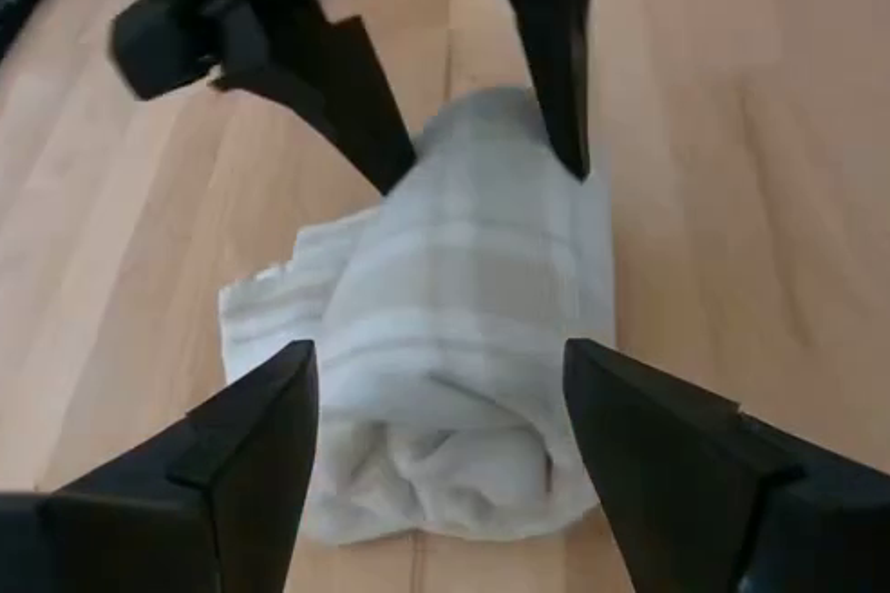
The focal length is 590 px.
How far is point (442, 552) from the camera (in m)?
0.186
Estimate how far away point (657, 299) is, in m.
0.200
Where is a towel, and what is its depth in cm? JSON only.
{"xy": [438, 288], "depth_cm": 15.5}
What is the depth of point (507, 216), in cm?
16.6
